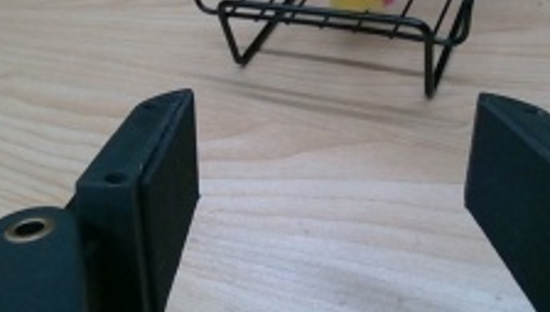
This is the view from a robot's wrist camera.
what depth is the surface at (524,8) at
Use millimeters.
283 mm

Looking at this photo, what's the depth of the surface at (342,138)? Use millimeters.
247 mm

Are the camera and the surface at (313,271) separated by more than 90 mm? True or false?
true

